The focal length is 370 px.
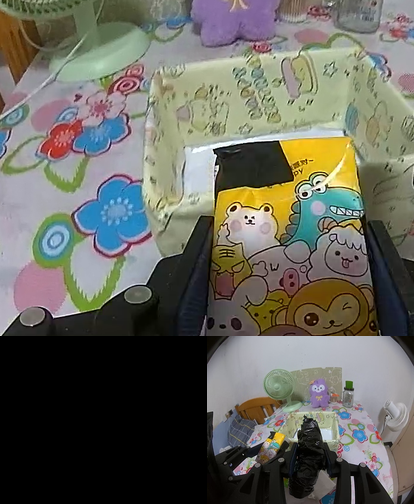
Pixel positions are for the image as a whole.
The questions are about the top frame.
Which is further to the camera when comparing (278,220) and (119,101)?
(119,101)

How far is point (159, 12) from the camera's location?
2.054 ft

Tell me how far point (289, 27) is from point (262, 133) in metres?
0.29

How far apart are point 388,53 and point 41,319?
0.55 meters

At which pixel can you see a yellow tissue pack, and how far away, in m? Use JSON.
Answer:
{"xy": [290, 252], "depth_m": 0.099}

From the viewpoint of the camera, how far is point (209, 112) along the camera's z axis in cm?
33.4

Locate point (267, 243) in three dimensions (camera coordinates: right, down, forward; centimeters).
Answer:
(1.7, 2.2, 10.3)

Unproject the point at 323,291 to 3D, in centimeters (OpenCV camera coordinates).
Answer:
(3.0, 3.4, 9.1)

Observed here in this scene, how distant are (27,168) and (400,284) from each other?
16.00 inches

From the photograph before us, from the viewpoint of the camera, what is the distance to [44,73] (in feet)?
1.78

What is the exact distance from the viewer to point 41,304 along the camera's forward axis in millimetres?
271

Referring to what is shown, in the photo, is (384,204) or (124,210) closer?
(384,204)

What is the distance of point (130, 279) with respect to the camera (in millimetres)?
282

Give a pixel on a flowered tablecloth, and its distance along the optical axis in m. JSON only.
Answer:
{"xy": [76, 168], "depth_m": 0.379}

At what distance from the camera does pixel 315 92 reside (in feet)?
1.07

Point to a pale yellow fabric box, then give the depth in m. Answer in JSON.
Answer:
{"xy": [260, 90], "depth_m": 0.324}

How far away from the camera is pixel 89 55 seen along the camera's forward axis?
0.52 metres

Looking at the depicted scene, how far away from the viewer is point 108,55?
51.6 centimetres

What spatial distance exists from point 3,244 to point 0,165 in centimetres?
12.1

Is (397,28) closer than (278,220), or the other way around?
(278,220)
